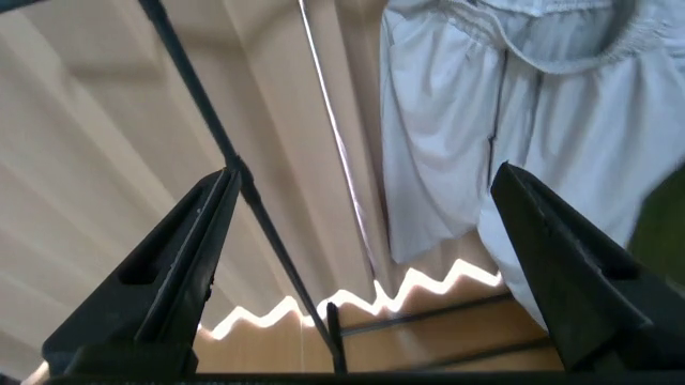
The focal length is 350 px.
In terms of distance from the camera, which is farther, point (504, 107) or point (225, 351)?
point (225, 351)

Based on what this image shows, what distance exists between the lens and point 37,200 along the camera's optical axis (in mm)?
791

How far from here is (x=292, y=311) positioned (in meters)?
1.29

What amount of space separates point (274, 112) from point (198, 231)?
0.66 m

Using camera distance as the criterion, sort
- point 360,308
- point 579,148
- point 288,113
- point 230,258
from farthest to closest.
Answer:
1. point 360,308
2. point 230,258
3. point 288,113
4. point 579,148

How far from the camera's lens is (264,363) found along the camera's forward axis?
1.19 meters

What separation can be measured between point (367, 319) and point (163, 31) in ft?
3.47

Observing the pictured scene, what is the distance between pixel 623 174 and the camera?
1.453 feet

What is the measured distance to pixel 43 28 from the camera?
534mm

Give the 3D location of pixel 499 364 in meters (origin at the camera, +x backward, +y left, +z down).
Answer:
(-1.018, -0.470, 0.508)

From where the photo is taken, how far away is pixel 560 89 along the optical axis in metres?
0.44

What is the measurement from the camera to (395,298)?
1.23 metres

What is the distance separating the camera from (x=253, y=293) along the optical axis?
1.17 metres

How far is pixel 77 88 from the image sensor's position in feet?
1.99

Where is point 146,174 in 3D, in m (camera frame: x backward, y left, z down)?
(-0.759, 0.411, -0.033)

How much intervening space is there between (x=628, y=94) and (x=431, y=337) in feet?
3.04

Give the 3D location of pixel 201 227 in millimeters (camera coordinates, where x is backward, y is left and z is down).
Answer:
(-123, 47, 13)

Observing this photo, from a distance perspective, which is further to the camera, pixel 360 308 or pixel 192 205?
pixel 360 308

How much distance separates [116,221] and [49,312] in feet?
1.97

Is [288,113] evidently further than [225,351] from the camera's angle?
No

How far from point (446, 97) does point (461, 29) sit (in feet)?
0.36

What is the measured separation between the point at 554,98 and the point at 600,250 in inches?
16.31

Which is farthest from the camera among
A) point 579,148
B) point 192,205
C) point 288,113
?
point 288,113
